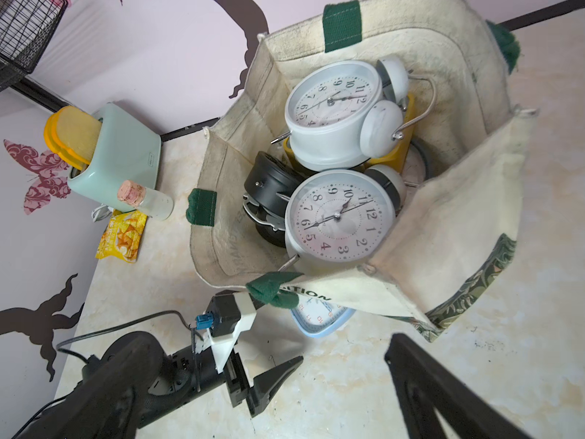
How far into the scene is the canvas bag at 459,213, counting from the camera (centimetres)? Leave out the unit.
18
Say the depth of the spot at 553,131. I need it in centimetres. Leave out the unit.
34
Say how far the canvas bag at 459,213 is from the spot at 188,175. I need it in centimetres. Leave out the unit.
59
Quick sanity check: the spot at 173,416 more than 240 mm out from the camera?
Yes.
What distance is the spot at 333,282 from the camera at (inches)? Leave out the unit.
7
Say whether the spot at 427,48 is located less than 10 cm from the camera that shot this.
No.
